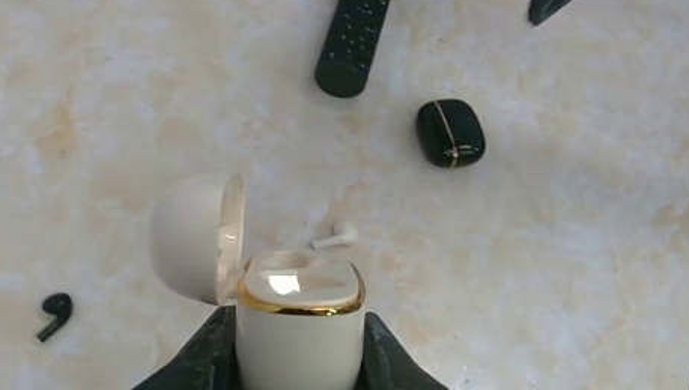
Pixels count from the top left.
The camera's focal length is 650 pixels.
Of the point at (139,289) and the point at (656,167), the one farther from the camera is the point at (656,167).
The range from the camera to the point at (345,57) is 0.470 m.
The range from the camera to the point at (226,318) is 0.132 m.
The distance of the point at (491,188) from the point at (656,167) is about 0.138 m.
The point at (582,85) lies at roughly 0.543 m from the camera.
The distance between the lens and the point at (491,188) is 0.476 m.
